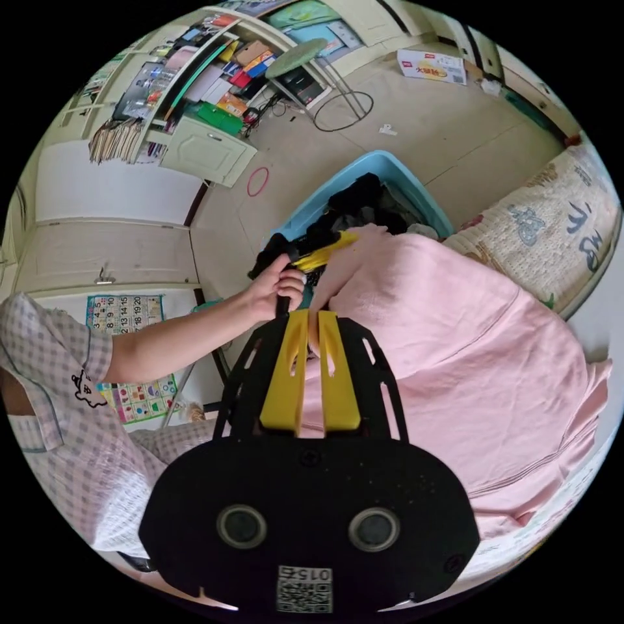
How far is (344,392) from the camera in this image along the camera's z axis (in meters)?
0.069

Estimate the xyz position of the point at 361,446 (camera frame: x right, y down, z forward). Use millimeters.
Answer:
(15, 40, 47)

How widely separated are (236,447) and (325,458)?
28 millimetres

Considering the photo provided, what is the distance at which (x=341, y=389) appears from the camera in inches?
2.78

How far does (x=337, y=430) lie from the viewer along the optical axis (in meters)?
0.058

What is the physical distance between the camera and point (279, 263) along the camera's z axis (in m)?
0.285

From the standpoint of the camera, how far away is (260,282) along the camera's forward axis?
0.292 metres

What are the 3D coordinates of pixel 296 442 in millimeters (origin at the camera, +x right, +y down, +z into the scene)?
(-5, 39, 48)

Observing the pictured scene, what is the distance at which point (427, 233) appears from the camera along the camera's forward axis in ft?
1.317

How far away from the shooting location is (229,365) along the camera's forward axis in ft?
4.689

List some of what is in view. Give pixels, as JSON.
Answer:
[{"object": "blue laundry basket", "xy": [416, 188]}, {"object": "patterned quilt", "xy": [552, 221]}, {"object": "pink long sleeve", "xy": [455, 338]}, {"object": "stool", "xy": [305, 58]}]

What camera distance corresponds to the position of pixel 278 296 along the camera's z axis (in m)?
0.300
